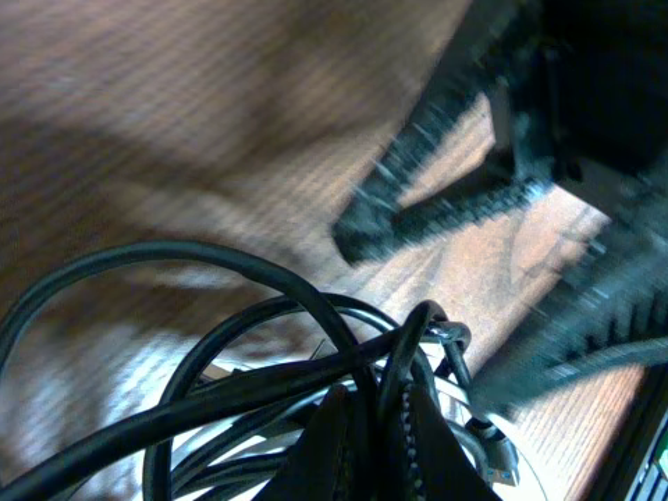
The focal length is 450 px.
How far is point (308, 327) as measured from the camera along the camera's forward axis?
169 millimetres

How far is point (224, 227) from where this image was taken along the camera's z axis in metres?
0.15

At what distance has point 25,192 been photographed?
4.99 inches

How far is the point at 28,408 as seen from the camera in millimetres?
130

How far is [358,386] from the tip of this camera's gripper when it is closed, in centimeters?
0.6

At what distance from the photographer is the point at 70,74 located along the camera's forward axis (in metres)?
0.13

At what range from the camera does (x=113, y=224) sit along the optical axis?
0.14 meters

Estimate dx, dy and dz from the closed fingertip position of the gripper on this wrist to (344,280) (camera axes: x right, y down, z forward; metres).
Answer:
(-0.004, -0.022, 0.081)

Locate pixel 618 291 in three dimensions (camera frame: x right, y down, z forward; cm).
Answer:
(4.5, 0.7, 6.7)

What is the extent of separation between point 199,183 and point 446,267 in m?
0.11

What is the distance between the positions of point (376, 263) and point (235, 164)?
0.219 feet

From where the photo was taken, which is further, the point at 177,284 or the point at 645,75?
the point at 177,284

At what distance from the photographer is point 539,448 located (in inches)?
9.56

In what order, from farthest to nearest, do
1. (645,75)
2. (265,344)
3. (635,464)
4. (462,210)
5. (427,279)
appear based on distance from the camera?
(635,464)
(427,279)
(265,344)
(462,210)
(645,75)

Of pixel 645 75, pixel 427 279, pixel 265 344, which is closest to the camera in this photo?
pixel 645 75

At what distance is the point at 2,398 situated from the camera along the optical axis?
0.416 feet

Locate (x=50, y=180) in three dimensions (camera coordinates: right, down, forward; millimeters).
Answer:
(-76, -19, 129)

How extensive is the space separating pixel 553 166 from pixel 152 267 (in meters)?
0.13

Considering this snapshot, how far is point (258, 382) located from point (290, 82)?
4.14 inches

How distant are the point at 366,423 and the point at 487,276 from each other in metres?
0.15

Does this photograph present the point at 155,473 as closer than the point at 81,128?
Yes

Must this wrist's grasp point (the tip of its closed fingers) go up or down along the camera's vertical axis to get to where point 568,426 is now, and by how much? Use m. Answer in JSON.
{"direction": "down", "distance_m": 0.072}

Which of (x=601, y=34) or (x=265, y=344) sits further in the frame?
(x=265, y=344)

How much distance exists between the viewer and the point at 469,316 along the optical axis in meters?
0.21

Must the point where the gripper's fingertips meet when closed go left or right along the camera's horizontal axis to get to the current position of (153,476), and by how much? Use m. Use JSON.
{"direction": "left", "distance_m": 0.051}

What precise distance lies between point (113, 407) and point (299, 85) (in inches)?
4.71

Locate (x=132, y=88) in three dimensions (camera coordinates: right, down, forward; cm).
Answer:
(-5.8, -4.7, 13.8)
